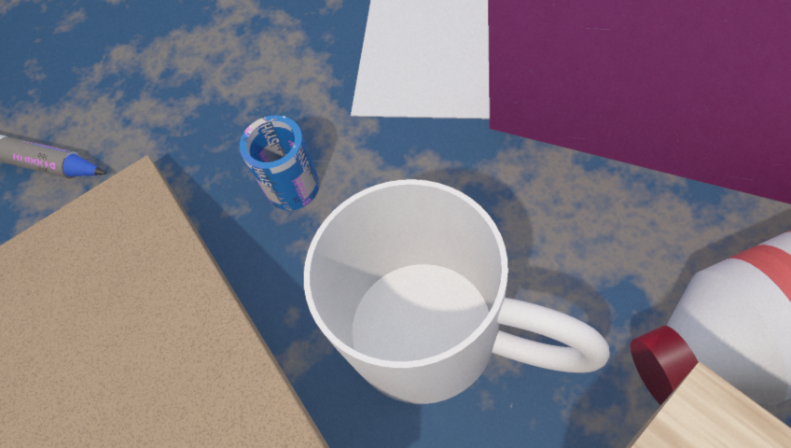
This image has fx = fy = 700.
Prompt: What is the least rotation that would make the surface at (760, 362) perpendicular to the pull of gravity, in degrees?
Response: ~48 deg

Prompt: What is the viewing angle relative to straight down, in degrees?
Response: ~29 deg

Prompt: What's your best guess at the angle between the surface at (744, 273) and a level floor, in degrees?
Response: ~33 deg

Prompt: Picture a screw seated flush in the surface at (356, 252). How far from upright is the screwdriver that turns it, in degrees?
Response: ~86 deg

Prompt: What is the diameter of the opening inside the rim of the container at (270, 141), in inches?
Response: ~0.9 in

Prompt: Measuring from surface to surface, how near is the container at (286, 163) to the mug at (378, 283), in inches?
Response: ~2.1 in

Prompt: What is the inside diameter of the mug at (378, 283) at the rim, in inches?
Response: ~2.8 in

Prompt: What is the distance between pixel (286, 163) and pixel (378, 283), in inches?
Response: ~2.8 in

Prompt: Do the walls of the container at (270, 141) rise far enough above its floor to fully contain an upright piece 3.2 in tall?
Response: no

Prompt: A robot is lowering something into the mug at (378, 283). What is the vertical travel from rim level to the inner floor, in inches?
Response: ~2.6 in

